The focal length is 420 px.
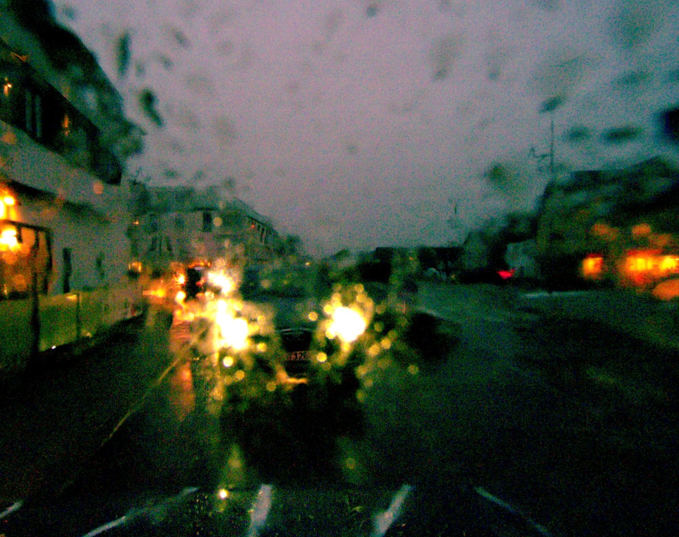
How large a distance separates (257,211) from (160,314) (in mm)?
51826

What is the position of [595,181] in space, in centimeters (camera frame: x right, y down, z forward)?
(2646, -922, 4996)

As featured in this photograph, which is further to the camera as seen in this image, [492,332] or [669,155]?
[669,155]

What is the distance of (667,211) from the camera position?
116 ft

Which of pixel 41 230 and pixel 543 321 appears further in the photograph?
pixel 543 321

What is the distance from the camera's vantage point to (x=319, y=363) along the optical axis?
4.76 m

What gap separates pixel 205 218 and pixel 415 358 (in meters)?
48.1

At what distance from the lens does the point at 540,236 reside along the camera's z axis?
187 feet

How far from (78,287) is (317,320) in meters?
9.91

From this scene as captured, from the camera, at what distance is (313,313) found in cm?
484

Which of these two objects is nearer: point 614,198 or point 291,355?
point 291,355

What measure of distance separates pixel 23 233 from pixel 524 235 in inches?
2534

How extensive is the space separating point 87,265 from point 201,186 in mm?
43681

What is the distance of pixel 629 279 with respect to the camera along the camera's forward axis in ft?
130

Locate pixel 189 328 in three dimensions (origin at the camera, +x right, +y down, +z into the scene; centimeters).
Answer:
(-429, 171, 1122)

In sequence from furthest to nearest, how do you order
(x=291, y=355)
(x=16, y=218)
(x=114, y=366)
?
(x=16, y=218) > (x=114, y=366) > (x=291, y=355)

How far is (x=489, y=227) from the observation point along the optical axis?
79634mm

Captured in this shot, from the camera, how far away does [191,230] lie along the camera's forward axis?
2037 inches

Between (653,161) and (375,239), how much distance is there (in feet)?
153

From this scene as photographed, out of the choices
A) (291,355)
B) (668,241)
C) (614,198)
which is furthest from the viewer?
(614,198)

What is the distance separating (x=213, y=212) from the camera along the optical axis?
51775 millimetres

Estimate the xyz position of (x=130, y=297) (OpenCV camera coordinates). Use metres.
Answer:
(-5.18, 0.70, 9.50)

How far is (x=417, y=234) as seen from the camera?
9.06m
